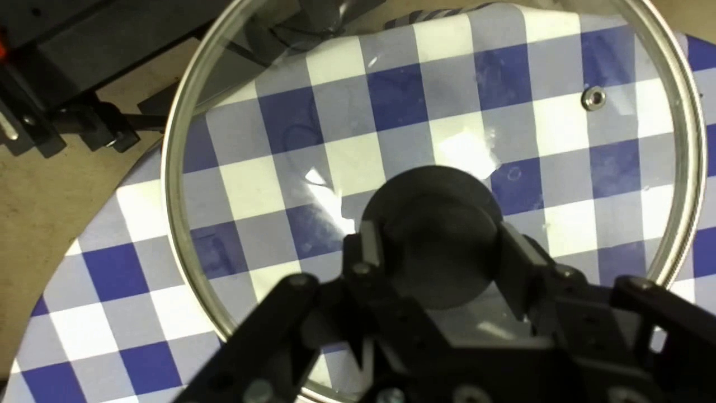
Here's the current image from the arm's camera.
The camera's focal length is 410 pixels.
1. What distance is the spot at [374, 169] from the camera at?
31.4 cm
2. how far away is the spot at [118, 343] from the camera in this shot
34.1 cm
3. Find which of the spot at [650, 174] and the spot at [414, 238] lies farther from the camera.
the spot at [650, 174]
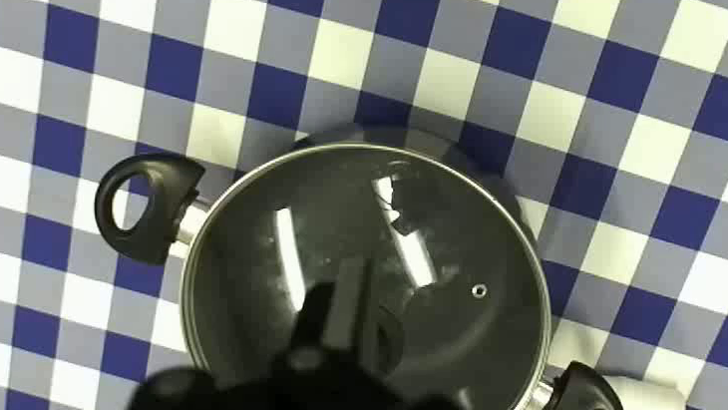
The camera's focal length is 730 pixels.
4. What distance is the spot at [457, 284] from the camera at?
56.3 cm
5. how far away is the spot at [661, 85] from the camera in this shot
50.6 cm
